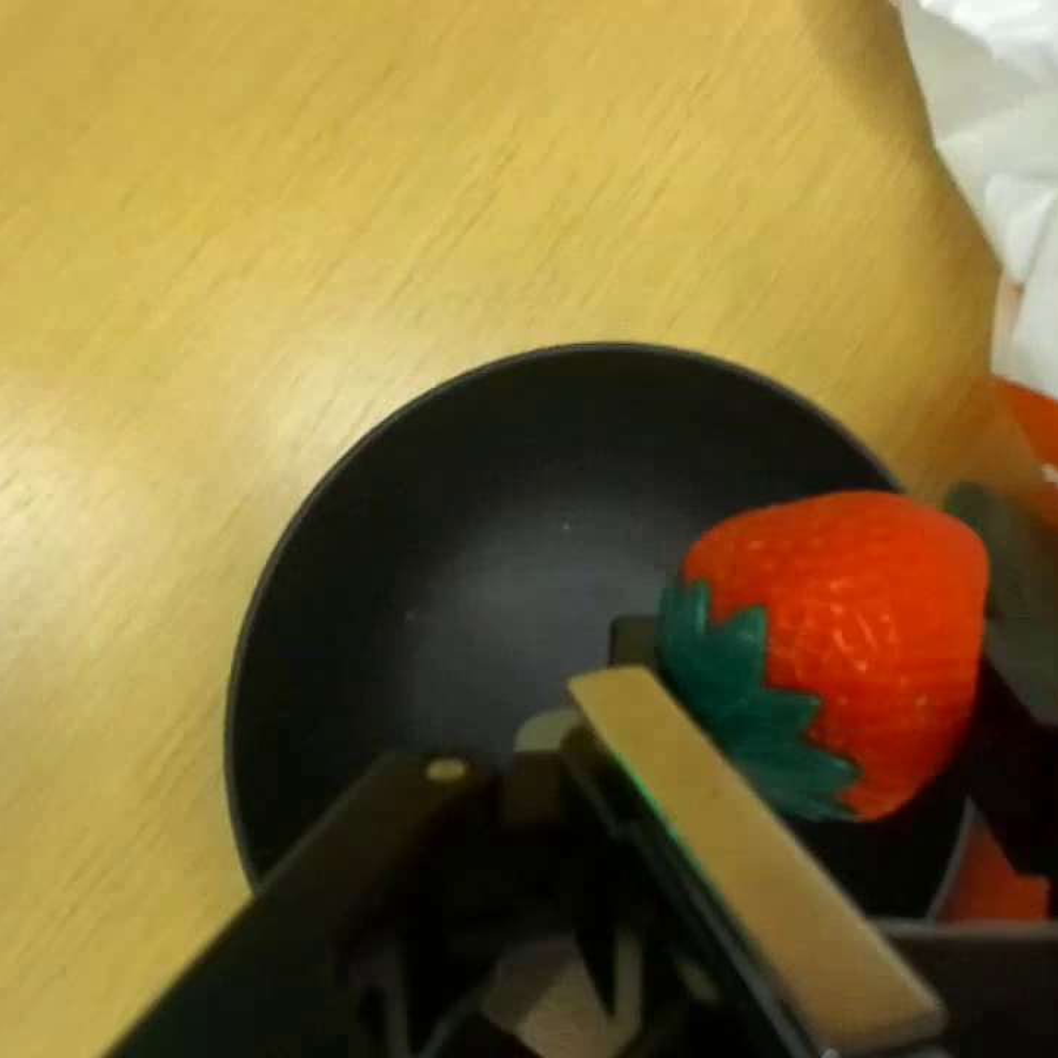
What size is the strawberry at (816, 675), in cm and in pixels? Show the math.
Actual span ~ 4.5 cm
Opposite edges: (804, 815), (832, 494)
Apparent span = sqrt((832 - 804)**2 + (815 - 494)**2) = 322 px
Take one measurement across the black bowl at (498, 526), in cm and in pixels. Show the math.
Actual span ~ 14.0 cm
Opposite edges: (228, 740), (754, 374)
Apparent span = sqrt((754 - 228)**2 + (740 - 374)**2) = 641 px
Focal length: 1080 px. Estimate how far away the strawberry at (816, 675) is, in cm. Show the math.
Depth = focal length * actual span / apparent span = 1080 * 4.5 / 322 = 15.1 cm
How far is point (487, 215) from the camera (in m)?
0.31
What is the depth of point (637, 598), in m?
0.30
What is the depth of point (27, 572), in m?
0.28
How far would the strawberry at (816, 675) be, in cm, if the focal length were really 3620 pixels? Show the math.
Depth = focal length * actual span / apparent span = 3620 * 4.5 / 322 = 50.6 cm
